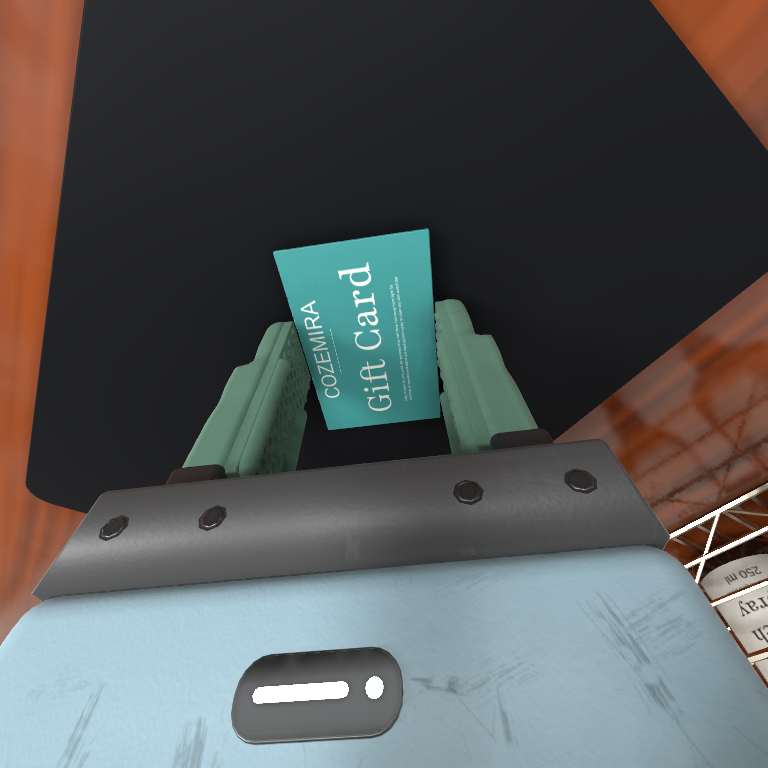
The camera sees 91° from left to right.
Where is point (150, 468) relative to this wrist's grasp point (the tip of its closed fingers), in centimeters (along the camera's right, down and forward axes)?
(-12.0, 6.3, 5.0)

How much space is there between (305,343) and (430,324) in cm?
5.0

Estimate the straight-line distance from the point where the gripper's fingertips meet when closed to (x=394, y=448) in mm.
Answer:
68

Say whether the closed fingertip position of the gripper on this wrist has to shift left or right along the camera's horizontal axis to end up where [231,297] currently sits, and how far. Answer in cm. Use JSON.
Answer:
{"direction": "left", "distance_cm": 5.3}

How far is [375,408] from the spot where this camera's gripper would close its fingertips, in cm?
3.5

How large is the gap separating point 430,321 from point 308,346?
0.05 m

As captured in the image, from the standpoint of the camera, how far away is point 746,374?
177 mm

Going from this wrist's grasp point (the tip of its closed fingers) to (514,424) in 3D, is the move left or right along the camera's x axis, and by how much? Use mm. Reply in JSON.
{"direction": "right", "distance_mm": 36}

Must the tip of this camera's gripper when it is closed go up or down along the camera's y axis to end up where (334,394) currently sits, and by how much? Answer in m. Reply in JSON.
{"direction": "down", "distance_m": 0.022}

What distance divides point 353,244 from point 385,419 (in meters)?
0.08

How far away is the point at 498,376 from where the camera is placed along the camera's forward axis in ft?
0.33

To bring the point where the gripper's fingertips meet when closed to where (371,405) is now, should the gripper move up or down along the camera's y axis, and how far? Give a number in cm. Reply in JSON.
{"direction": "down", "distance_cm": 2.7}

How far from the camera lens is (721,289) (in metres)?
0.15

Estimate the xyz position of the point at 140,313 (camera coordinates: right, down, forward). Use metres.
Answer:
(-0.096, -0.028, 0.148)

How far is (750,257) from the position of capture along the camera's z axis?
5.49 inches

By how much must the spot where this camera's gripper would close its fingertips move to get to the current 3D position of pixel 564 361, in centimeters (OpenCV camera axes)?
(8.6, 0.7, 1.3)

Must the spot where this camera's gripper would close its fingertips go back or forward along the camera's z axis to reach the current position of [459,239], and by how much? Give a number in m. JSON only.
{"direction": "back", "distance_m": 0.019}

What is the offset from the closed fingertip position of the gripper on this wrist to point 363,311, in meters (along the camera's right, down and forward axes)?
(-0.002, -0.011, -0.009)

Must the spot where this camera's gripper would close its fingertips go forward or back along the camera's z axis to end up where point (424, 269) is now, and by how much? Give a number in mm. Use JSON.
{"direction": "back", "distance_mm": 19}

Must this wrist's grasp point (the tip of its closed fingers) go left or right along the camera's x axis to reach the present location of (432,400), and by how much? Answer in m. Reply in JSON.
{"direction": "right", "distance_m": 0.028}
